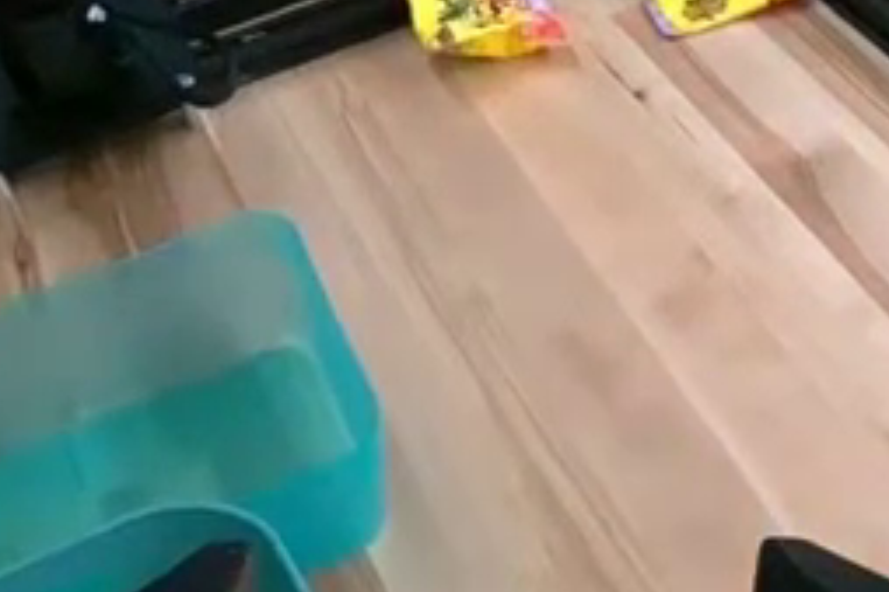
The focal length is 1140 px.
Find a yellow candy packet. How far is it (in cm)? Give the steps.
Location: (481, 19)
Edges: (411, 14), (554, 14)
Size in the image = 554 − 411 = 143 px
True size ≈ 7.3 cm
Distance = focal length × true size ÷ size in the image = 1140 × 7.3 ÷ 143 = 58.2 cm
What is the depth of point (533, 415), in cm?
44.1
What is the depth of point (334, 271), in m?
0.505
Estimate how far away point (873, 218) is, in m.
0.479
